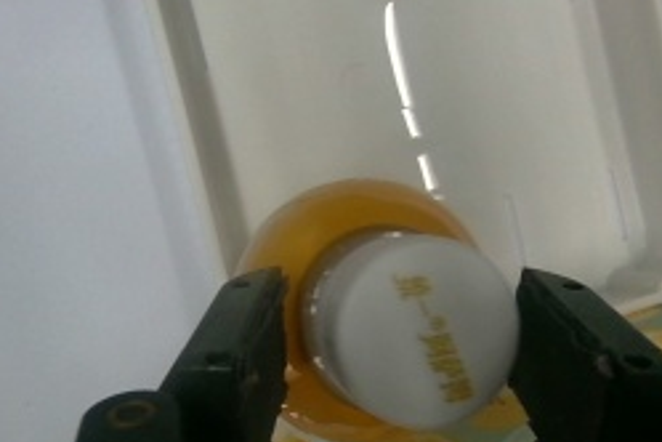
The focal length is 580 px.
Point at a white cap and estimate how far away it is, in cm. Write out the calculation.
Location: (410, 315)
Endpoints: (412, 235), (412, 427)
Apparent span = 427 − 235 = 192 px
Physical span ≈ 2.9 cm
Distance = focal length × physical span / apparent span = 580 × 2.9 / 192 = 8.8 cm
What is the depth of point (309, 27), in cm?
24.7
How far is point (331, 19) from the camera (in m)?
0.249
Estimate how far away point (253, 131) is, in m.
0.243
